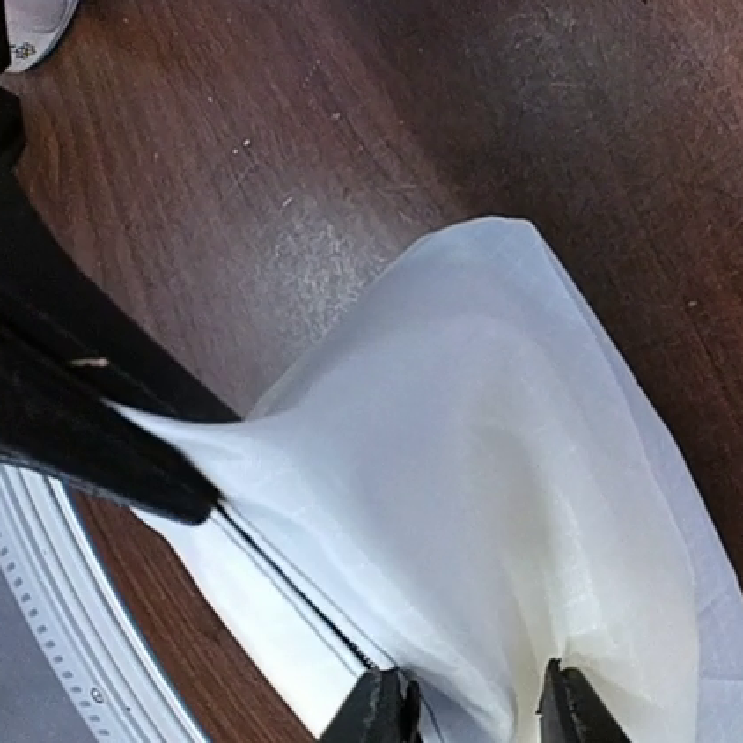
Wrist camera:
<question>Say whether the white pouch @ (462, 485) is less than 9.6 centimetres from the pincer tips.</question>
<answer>Yep.</answer>
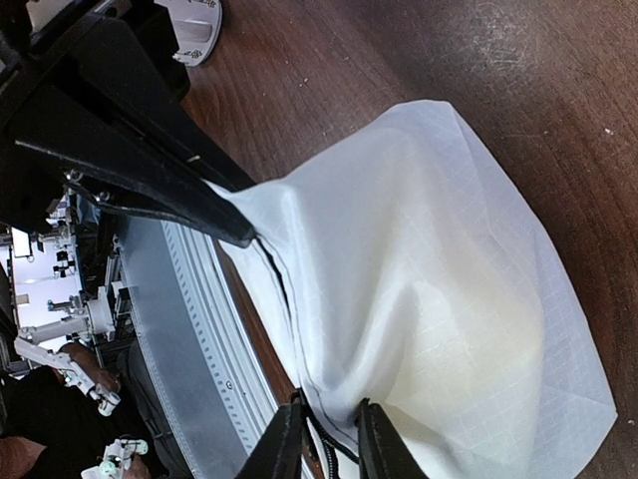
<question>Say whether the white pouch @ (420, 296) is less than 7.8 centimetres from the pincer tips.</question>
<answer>Yep.</answer>
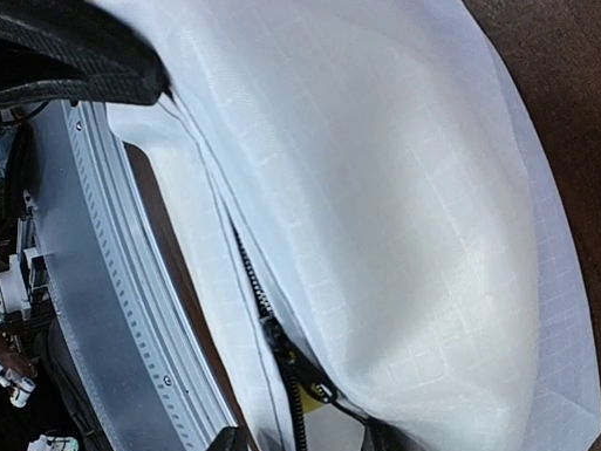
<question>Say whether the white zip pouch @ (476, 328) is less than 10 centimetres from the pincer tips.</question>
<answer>Yep.</answer>
